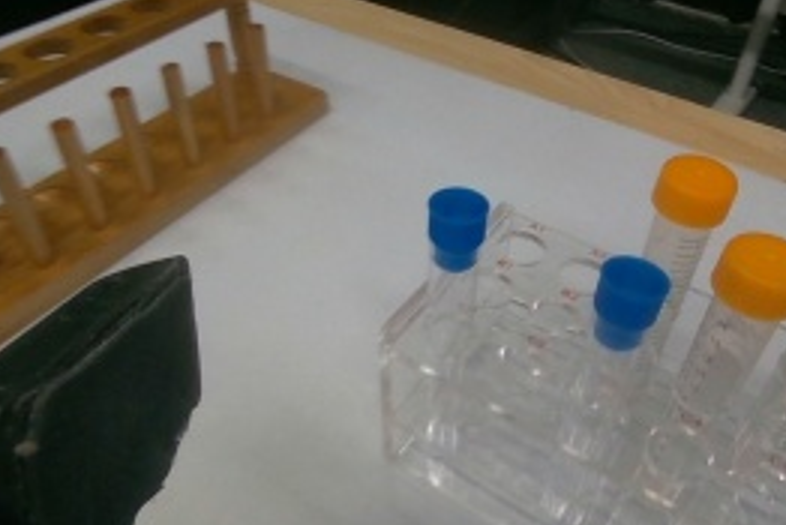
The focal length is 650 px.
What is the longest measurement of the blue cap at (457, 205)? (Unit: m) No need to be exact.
0.02
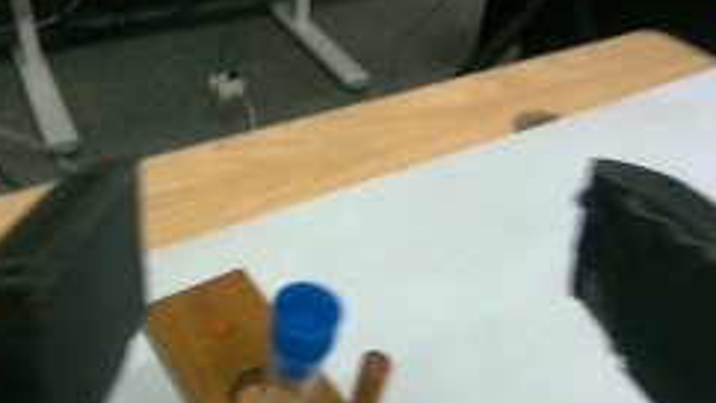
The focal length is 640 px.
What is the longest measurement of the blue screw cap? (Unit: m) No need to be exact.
0.02
